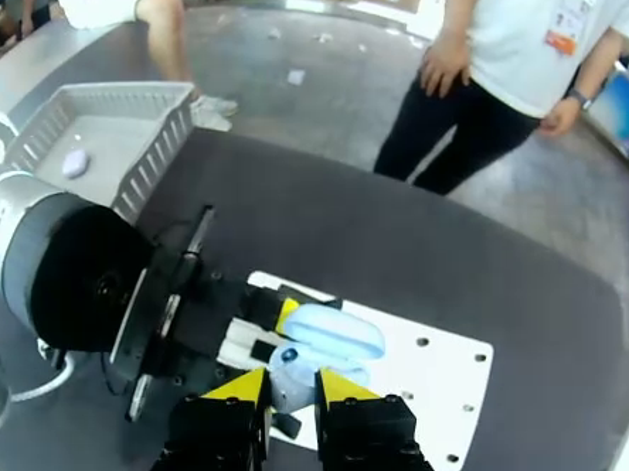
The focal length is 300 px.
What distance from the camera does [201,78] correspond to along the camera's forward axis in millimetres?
1630

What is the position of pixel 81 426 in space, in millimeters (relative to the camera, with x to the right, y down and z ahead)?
(-276, 218, 217)

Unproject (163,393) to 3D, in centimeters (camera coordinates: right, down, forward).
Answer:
(-15.9, 16.4, 25.4)

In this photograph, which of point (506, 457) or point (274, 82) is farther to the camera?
point (274, 82)

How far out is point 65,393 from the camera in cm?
23.1

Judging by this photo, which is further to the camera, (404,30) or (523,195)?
(404,30)

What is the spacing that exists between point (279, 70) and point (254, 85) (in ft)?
0.751

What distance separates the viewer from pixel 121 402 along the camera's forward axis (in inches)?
9.52

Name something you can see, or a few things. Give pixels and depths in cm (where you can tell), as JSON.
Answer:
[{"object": "earbud", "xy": [291, 365], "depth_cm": 12.5}, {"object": "case", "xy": [336, 334], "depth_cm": 12.2}, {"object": "white mesh box", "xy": [104, 125]}]

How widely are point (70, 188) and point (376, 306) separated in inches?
18.91

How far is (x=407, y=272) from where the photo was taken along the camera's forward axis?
0.336 metres

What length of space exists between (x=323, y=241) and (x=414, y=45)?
2.418m

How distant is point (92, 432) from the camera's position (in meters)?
0.218

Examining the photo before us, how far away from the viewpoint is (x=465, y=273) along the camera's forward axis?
1.119 feet

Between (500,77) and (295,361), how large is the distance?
26.70 inches

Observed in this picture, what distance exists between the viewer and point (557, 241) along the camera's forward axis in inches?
47.41

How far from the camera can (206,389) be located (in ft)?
0.435

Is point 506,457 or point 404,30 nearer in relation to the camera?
point 506,457
